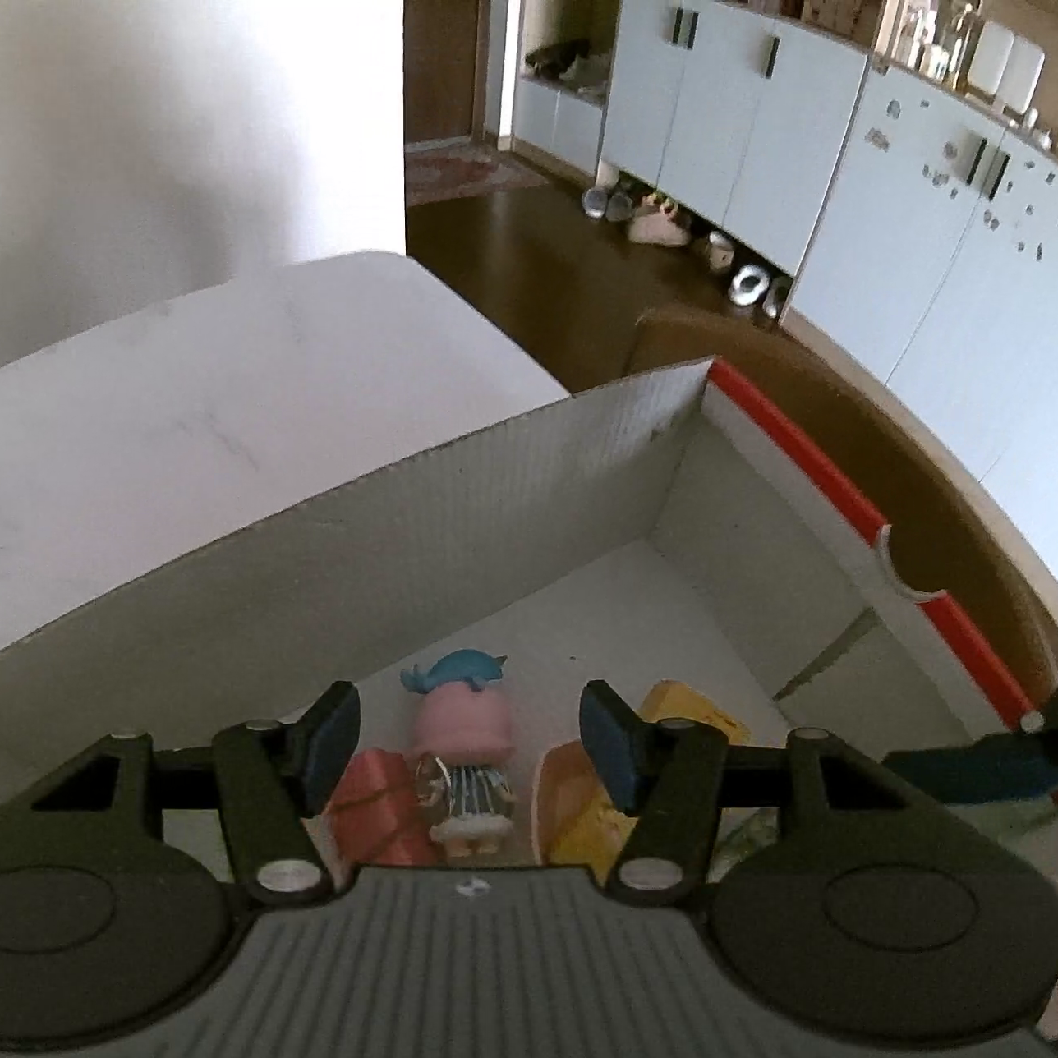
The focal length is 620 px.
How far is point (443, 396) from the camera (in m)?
0.344
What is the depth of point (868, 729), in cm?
18.8
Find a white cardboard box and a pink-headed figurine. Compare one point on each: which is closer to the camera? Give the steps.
White cardboard box: pixel (639, 531), depth ≈ 27.9 cm
Pink-headed figurine: pixel (461, 751), depth ≈ 20.1 cm
Compare the depths: 20.1 < 27.9
Closer: pink-headed figurine
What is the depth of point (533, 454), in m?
0.198
